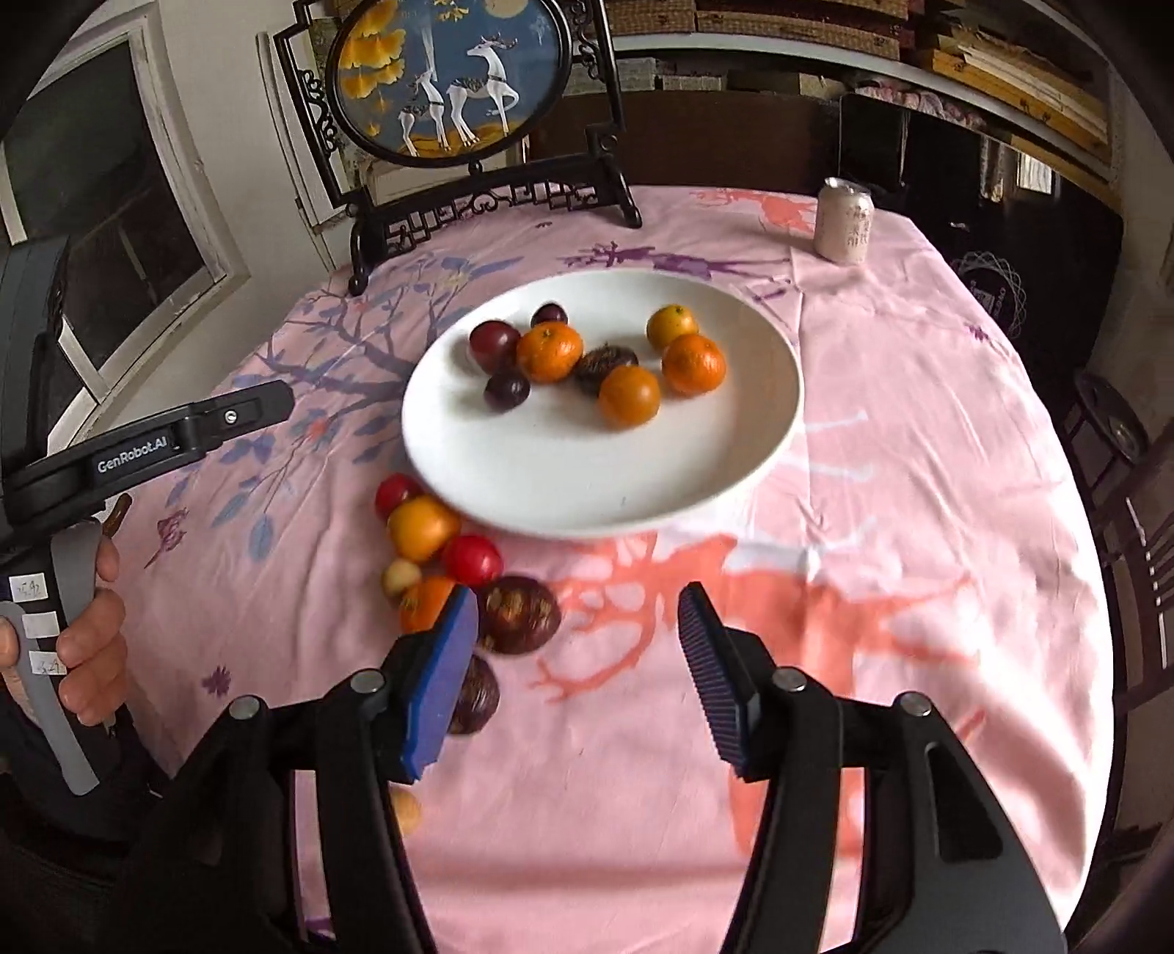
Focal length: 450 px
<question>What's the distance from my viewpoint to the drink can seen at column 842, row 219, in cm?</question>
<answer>Somewhere near 35.5cm.</answer>
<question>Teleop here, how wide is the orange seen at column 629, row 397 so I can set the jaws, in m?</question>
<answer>Approximately 0.036m.</answer>
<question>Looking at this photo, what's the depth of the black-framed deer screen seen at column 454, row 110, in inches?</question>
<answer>The camera is 15.9in from the black-framed deer screen seen at column 454, row 110.</answer>
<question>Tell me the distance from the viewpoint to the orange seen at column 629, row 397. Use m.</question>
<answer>Its depth is about 0.251m.</answer>
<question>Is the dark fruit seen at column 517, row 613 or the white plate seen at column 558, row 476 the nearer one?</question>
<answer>It looks like the dark fruit is nearer.</answer>
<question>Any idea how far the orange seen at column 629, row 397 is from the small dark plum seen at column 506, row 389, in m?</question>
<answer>I'd say 0.082m.</answer>
